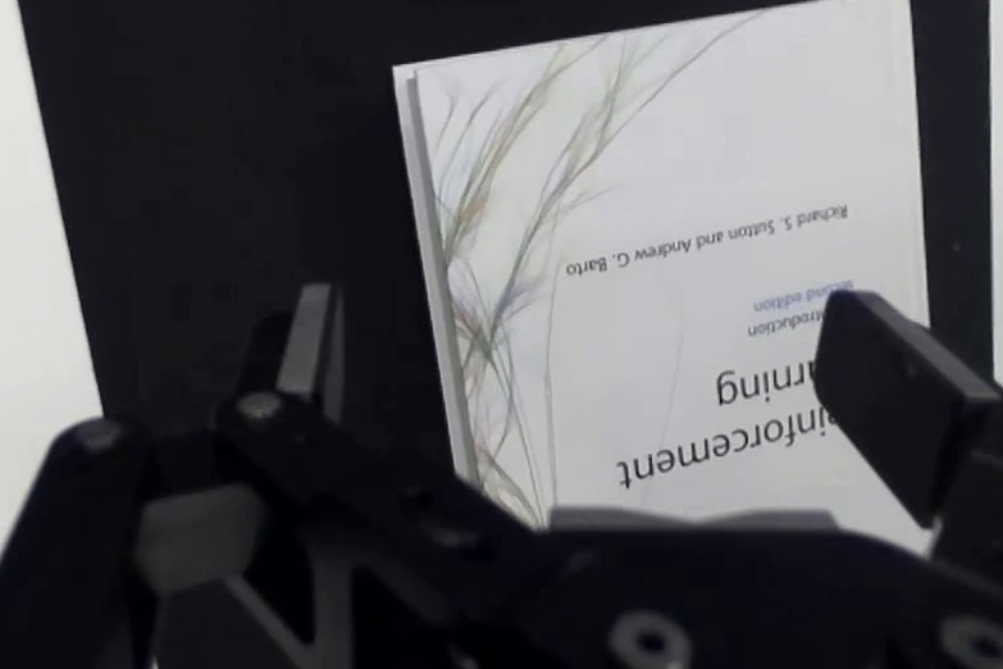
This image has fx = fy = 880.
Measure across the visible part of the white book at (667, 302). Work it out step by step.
True size ≈ 18.6 cm
Edges: (436, 336), (924, 265)
Size in pixels = √((924 - 436)² + (336 - 265)²) = 493 px
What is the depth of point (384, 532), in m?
0.087
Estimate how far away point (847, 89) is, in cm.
30.9
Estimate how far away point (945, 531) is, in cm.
8.7
